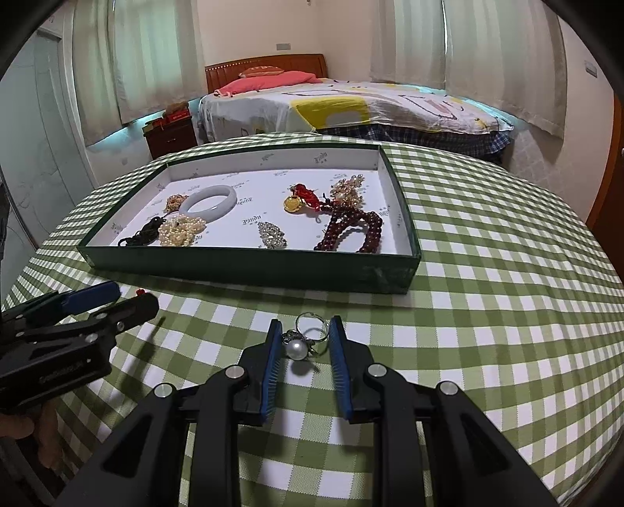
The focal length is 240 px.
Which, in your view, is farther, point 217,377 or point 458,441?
point 217,377

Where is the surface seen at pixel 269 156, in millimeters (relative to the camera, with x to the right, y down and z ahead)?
(-47, -152, 299)

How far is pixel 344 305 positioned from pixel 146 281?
168 millimetres

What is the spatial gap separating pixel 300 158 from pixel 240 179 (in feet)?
0.282

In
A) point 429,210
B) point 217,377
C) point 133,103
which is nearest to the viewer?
point 217,377

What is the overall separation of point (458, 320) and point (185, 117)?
231.4cm

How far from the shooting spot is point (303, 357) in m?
0.114

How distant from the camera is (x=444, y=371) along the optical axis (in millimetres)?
109

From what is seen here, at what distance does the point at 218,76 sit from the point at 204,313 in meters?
2.602

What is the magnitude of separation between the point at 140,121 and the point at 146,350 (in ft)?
8.496

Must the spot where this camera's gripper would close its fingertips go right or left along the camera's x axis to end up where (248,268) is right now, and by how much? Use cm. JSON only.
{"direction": "left", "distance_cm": 3.7}

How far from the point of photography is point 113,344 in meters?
0.097

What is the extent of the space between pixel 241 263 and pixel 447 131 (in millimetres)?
964

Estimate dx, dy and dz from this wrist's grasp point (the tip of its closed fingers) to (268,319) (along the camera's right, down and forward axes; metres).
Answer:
(-0.023, -0.004, 0.017)

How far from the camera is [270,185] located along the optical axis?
27.3 centimetres

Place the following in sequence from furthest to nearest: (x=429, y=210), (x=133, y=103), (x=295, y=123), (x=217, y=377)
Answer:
(x=133, y=103), (x=295, y=123), (x=429, y=210), (x=217, y=377)

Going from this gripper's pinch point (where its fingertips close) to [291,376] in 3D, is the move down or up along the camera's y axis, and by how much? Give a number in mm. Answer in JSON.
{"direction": "down", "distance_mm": 22}

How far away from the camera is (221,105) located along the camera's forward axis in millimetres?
1089

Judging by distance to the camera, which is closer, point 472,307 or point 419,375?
point 419,375

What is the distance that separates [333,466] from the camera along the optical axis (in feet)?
0.271

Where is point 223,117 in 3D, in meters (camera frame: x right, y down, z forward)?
(-0.427, -0.799, 1.040)

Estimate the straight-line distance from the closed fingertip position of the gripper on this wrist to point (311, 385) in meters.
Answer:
0.029

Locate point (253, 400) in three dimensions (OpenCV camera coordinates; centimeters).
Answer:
(-1.7, 4.3, 6.8)

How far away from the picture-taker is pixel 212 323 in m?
0.146

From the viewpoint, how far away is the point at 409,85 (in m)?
1.324

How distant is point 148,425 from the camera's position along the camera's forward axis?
5.0cm

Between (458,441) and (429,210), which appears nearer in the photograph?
(458,441)
